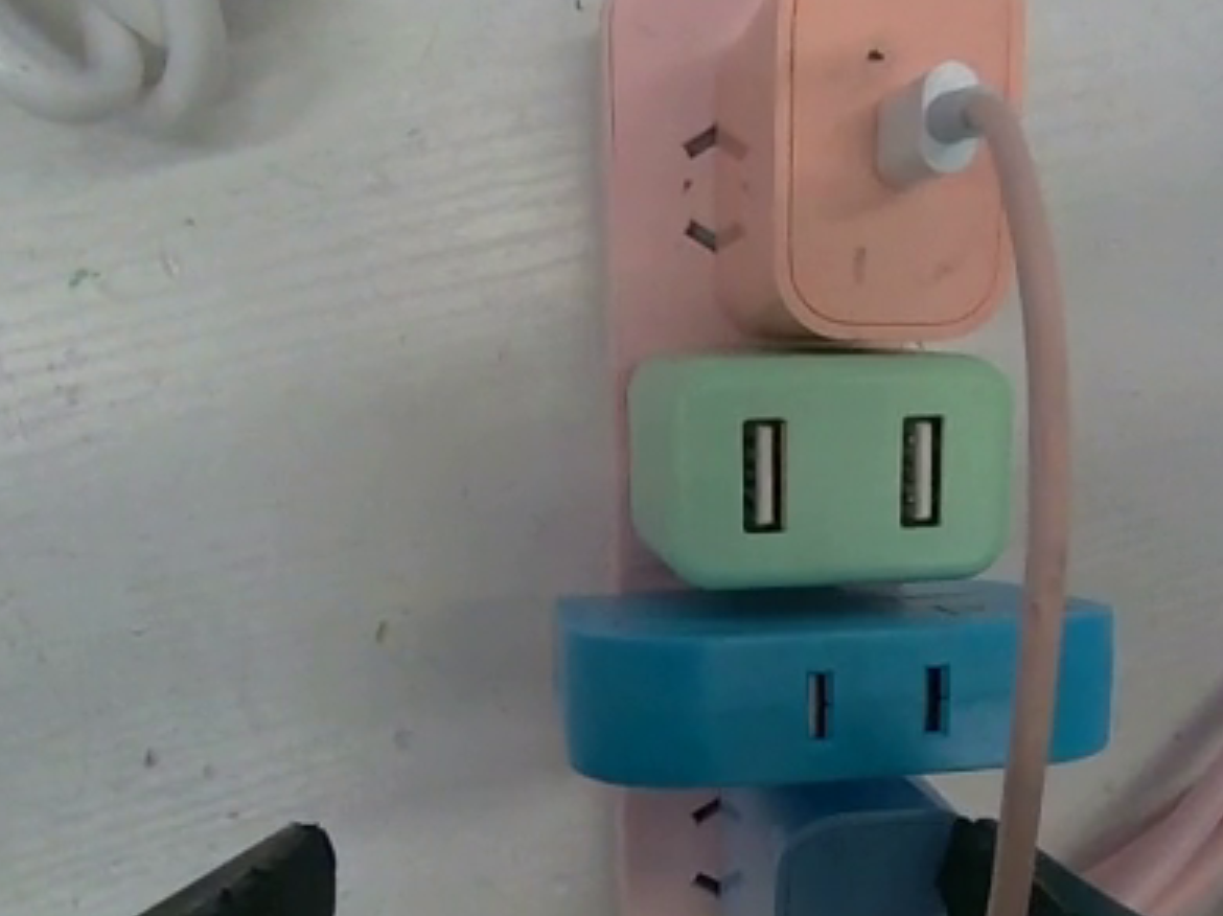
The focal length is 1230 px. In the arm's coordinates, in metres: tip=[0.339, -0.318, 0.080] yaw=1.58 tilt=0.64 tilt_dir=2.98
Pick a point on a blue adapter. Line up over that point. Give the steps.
Blue adapter: at (832, 867)
Spot straight below the gripper: (611, 694)
Offset right in the picture ~ 0.022 m
Offset up in the picture ~ -0.001 m
Picture right, in the arm's axes = (cos(yaw), sin(yaw)) = (cos(1.58), sin(1.58)) = (-0.009, 1.000)
Picture up, in the arm's axes = (-sin(yaw), cos(yaw)) = (-1.000, -0.009)
Move = offset right * picture right + offset up * picture up = 0.022 * (-0.009, 1.000) + (-0.001) * (-1.000, -0.009) = (0.001, 0.022) m
Target = tip + move = (0.339, -0.318) + (0.001, 0.022) = (0.340, -0.296) m
Length of the move = sqrt(0.001**2 + 0.022**2) = 0.022 m
Lined up already (within 0.02 m)? 0.022 >= 0.02, so no
